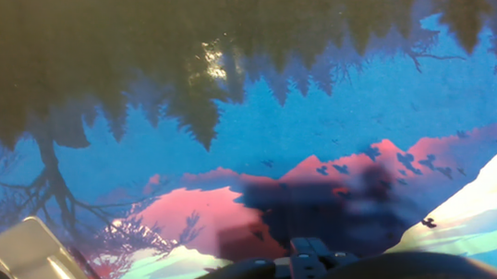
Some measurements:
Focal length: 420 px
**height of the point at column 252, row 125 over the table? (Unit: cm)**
0

